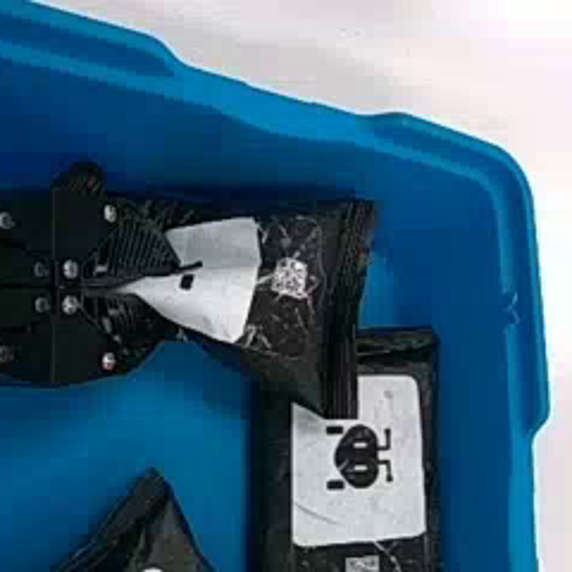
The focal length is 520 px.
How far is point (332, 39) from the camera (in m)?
0.278
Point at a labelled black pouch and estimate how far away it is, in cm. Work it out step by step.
Location: (260, 301)
Edges: (122, 288), (357, 309)
Size in pixels = sqrt((357 - 122)**2 + (309 - 288)**2) = 236 px
True size ~ 8.9 cm
Depth = focal length * true size / size in pixels = 520 * 8.9 / 236 = 19.6 cm
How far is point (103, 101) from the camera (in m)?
0.162
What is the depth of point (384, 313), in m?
0.270
